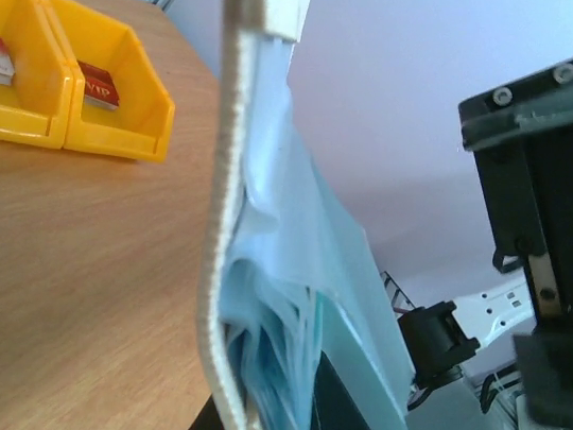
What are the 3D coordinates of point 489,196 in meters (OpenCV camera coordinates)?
(0.088, -0.008, 0.182)

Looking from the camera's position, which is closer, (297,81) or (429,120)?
(429,120)

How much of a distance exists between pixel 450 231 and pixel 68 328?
0.65m

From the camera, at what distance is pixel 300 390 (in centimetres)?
6.7

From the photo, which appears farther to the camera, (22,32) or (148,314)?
(22,32)

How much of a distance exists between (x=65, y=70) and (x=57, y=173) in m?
0.10

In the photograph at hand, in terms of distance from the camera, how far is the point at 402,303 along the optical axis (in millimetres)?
798

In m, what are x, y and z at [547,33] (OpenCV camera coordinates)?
(0.387, -0.269, 0.627)

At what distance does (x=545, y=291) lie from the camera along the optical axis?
0.584 feet

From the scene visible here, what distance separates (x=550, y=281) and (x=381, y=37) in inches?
25.33

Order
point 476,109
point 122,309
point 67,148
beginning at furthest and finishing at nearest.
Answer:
point 67,148
point 122,309
point 476,109

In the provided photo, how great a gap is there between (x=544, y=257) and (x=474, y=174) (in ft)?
1.93

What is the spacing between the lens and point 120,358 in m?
0.33

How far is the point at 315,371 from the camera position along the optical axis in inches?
3.06

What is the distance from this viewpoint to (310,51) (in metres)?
0.77

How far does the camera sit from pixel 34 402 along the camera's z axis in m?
0.27

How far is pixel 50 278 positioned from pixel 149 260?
101mm

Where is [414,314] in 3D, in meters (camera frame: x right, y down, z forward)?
(0.146, 0.114, 0.475)

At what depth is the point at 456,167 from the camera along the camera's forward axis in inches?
28.61

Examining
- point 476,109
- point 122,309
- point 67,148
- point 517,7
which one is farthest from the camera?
point 517,7

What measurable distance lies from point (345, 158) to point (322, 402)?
745 mm

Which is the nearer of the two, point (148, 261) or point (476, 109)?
point (476, 109)

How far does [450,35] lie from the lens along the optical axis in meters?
0.68
